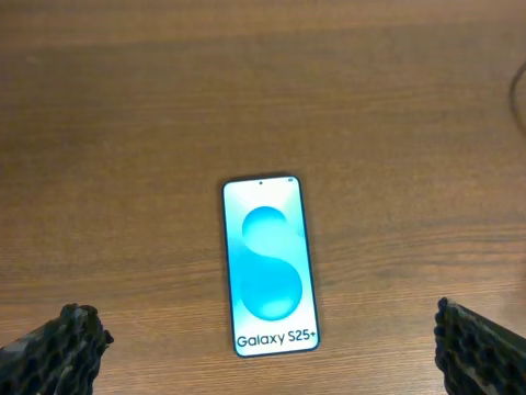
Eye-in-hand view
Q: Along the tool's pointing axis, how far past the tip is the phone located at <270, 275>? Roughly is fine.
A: roughly 0.19m
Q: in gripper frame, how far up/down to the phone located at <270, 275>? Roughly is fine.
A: down by 0.13m
